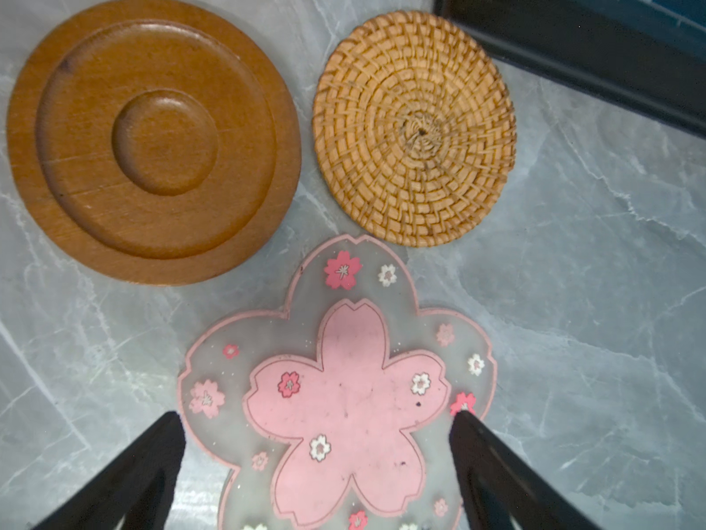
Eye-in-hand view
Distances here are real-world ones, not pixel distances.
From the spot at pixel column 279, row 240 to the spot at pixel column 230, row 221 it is 2.4cm.
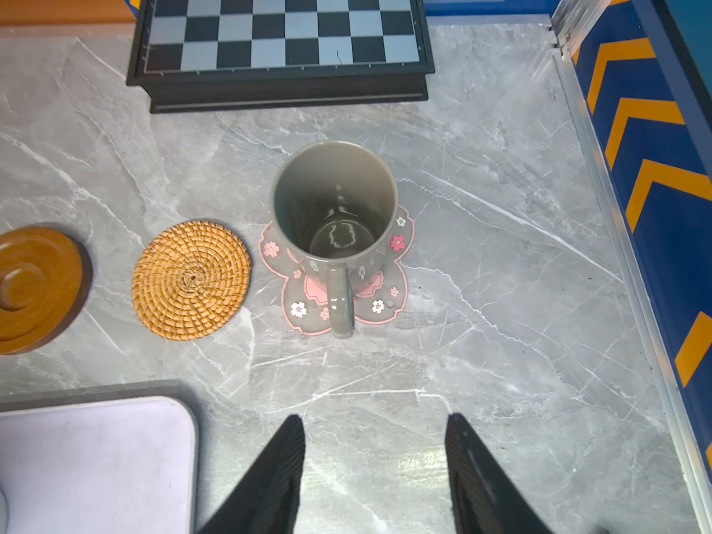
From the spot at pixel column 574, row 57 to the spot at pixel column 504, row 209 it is 30.2cm.
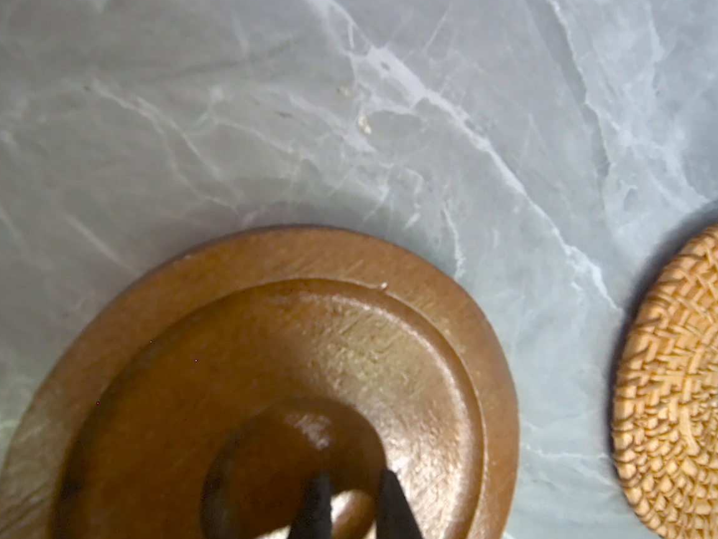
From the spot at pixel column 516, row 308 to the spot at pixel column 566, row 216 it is 2.8cm.
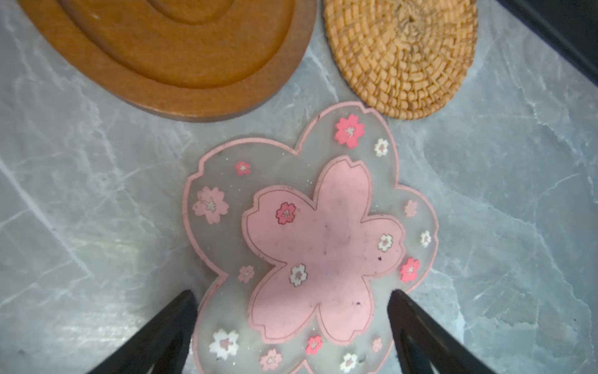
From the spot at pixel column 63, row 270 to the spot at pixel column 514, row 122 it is 28.5cm.
